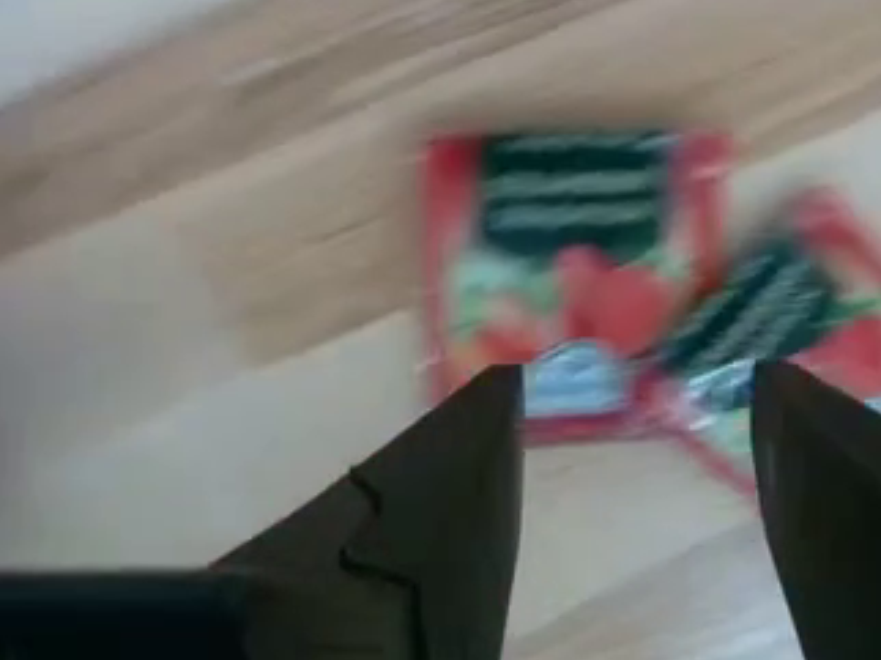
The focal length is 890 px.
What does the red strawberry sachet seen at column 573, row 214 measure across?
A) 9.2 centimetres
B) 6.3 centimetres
B) 6.3 centimetres
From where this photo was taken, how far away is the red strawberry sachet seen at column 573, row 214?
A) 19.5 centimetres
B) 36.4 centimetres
A) 19.5 centimetres
